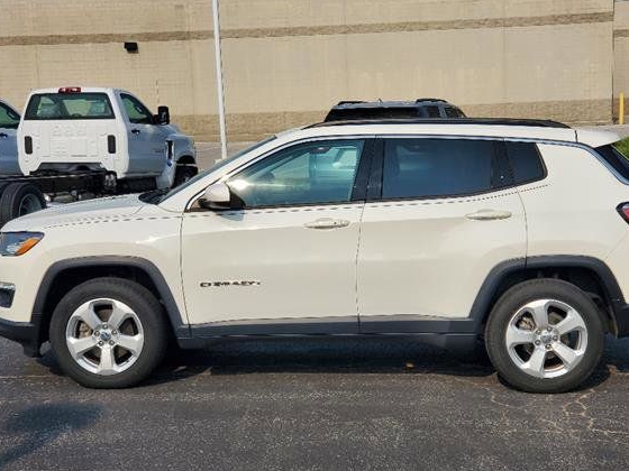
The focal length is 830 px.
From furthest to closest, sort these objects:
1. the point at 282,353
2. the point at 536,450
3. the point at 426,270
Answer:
the point at 282,353, the point at 426,270, the point at 536,450

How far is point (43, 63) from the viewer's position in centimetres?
3659

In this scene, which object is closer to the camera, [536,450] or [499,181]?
[536,450]

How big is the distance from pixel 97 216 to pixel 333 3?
1223 inches

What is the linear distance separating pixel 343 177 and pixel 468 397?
5.45 feet

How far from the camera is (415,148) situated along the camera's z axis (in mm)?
5566

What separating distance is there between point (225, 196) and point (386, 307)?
127 cm

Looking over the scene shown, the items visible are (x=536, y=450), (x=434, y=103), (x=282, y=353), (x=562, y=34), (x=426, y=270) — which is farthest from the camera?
(x=562, y=34)

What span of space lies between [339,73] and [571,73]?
9.81 metres

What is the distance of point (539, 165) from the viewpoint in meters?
5.42

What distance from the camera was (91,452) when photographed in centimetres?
461

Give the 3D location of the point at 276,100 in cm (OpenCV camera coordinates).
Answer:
(-164, -590, 3629)

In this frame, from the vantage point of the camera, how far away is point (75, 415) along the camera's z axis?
17.1ft

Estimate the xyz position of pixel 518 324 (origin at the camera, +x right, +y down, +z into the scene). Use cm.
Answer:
(133, 58, 537)

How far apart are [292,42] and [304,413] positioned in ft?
104

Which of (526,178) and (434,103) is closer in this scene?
(526,178)

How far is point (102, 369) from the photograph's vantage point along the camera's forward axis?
5.63 m

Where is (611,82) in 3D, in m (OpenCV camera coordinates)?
(12.63, -6.52, 35.11)

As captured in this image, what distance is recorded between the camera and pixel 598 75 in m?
34.9

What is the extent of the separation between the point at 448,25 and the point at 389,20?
8.25ft

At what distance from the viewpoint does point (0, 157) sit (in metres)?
13.7

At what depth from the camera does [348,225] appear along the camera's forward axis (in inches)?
211
